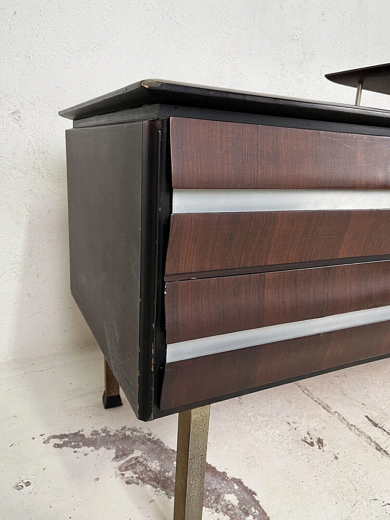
the dresser side panel @ (108, 241) distance from viewpoint: 93.3 centimetres
